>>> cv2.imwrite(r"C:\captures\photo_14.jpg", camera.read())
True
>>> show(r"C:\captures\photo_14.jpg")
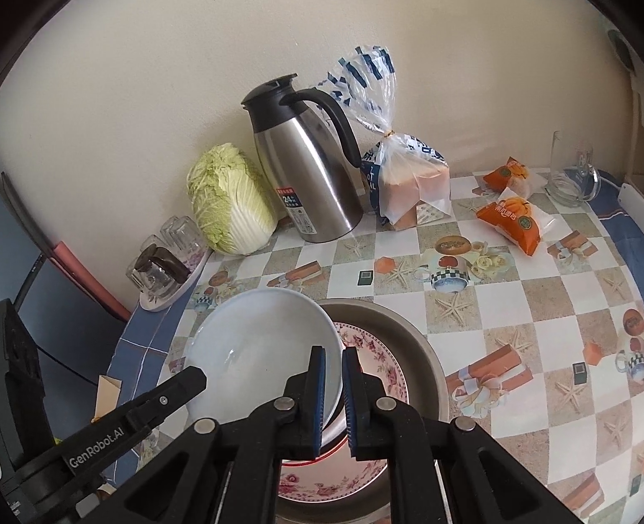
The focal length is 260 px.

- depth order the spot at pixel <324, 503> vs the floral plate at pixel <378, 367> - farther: the floral plate at pixel <378, 367>
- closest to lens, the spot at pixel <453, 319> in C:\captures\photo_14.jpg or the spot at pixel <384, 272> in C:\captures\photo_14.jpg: the spot at pixel <453, 319> in C:\captures\photo_14.jpg
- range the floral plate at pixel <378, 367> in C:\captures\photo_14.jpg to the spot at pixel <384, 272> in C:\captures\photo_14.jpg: 15.1 centimeters
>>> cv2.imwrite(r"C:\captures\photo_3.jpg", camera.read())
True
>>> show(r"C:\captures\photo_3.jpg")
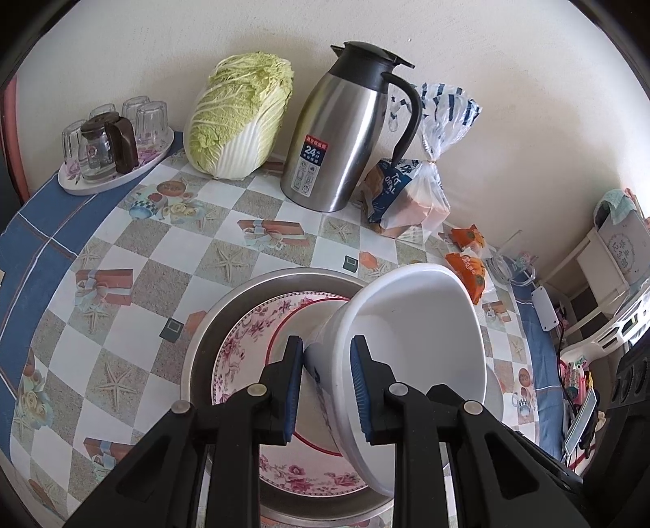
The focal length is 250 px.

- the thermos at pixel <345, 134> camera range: 29.7 centimeters
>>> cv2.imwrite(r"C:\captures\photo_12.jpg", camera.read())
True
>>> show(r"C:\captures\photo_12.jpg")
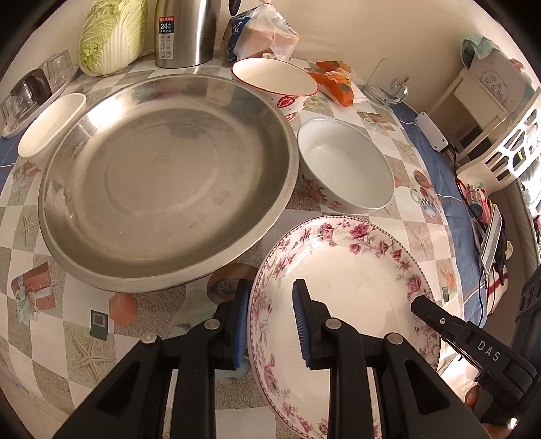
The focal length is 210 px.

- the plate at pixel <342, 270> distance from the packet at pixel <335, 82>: 33.3 centimeters
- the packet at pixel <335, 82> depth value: 29.1 centimeters
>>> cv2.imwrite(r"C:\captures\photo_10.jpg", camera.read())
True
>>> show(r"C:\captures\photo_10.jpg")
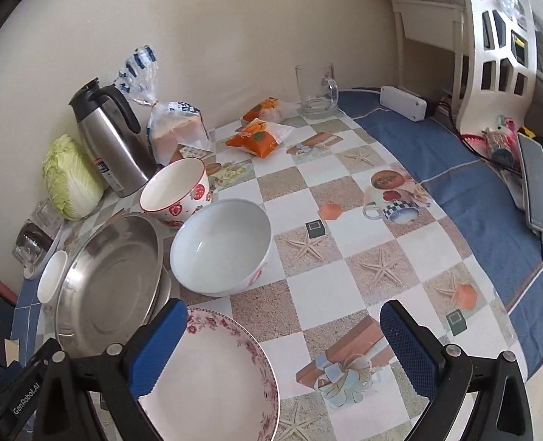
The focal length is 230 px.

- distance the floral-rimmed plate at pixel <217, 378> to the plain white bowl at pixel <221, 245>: 14.9 centimeters
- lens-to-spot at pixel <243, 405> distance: 16.0 centimeters
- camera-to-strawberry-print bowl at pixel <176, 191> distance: 37.0 centimeters
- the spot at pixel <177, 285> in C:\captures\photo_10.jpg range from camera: 26.9 centimeters
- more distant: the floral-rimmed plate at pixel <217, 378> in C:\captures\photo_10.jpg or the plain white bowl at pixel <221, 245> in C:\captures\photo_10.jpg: the plain white bowl
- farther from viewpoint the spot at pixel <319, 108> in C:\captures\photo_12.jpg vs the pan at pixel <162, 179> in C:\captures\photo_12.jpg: the spot at pixel <319, 108> in C:\captures\photo_12.jpg
